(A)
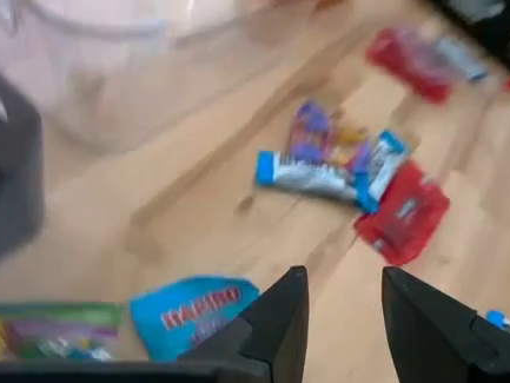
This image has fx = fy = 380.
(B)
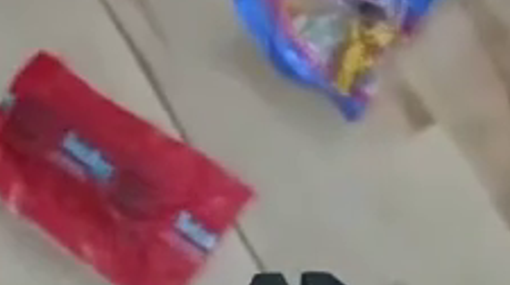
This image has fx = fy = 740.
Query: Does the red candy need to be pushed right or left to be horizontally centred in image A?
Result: left
